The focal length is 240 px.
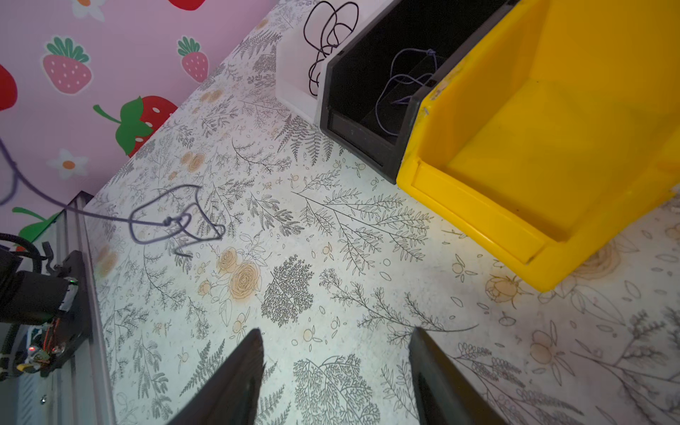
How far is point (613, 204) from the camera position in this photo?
10.8cm

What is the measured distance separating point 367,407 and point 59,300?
17.91 inches

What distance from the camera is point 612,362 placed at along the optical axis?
134mm

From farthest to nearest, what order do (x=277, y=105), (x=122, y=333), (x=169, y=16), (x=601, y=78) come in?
(x=169, y=16) > (x=277, y=105) > (x=122, y=333) > (x=601, y=78)

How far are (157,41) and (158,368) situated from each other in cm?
63.8

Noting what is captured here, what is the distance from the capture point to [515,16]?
0.567 feet

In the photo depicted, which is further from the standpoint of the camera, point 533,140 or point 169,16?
point 169,16

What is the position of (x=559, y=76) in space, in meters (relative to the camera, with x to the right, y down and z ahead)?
(0.200, -0.110, 0.212)

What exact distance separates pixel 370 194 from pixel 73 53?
663 mm

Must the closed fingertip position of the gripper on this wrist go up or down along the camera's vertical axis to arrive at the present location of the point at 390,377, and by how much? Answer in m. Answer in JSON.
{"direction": "down", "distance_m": 0.063}

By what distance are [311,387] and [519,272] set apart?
16.8 cm

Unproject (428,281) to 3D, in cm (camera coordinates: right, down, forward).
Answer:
(7.4, 5.5, 19.0)

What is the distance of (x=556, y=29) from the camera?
0.19 meters

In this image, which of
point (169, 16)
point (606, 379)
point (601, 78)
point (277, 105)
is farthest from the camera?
point (169, 16)

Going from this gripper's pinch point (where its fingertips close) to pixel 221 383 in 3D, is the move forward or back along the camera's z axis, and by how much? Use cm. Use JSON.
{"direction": "back", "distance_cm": 2.8}

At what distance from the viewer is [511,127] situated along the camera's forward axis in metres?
0.22

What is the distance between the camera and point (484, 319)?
0.17 m

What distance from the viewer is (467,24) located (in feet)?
0.81

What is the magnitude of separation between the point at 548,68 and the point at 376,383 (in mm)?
290

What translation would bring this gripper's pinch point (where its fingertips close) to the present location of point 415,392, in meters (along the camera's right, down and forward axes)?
(0.029, 0.014, -0.006)

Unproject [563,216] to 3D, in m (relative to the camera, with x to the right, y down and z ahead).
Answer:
(0.166, 0.005, 0.173)

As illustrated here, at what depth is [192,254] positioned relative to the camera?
12.41 inches

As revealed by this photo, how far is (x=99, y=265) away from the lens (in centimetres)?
39.3

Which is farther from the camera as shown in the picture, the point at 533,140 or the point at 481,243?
the point at 533,140

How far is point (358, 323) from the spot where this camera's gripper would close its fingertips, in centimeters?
11.0

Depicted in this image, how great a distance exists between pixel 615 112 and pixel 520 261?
6.22 inches

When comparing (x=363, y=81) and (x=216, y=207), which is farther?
(x=216, y=207)
